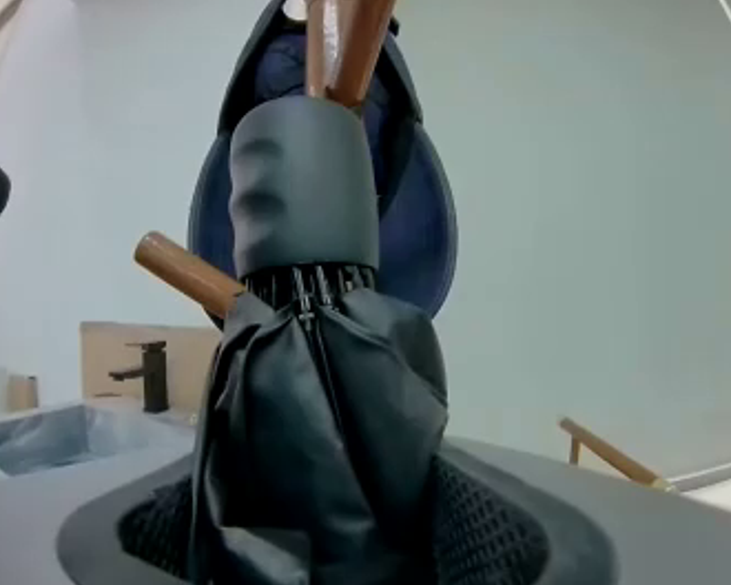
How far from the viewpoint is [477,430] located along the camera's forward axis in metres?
0.902

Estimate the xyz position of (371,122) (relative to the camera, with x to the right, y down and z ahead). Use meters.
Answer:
(0.005, -0.112, 0.204)

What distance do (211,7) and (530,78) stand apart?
1.140 metres

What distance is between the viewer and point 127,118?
36.32 inches

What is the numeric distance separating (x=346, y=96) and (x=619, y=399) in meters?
1.089

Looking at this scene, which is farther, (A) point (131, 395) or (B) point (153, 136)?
(B) point (153, 136)

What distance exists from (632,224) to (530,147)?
0.376 m

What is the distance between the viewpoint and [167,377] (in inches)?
30.26

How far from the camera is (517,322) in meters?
0.894

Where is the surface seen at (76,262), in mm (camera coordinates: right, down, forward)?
(-1013, -91, 926)

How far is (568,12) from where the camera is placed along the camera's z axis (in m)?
0.863

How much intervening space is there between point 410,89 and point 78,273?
1.255 meters

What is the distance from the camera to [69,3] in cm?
105.4

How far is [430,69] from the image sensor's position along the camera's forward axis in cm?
95.5

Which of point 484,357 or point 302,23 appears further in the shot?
point 484,357

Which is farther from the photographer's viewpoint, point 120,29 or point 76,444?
point 120,29

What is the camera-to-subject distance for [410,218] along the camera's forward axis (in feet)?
0.630

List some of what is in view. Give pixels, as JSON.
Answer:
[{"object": "folded black umbrella", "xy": [313, 430]}]
